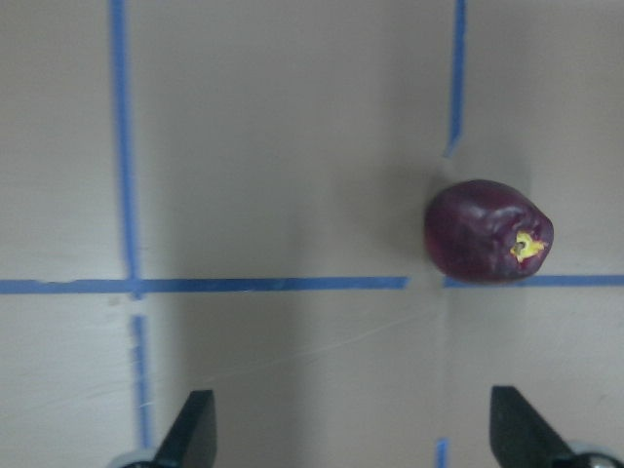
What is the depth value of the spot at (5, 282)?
Around 31.4 cm.
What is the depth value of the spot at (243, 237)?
Around 33.5 cm.
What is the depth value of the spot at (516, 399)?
Around 13.3 cm.
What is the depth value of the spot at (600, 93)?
Around 36.6 cm.
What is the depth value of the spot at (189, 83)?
Around 31.6 cm.
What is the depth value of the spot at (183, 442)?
Around 11.6 cm.
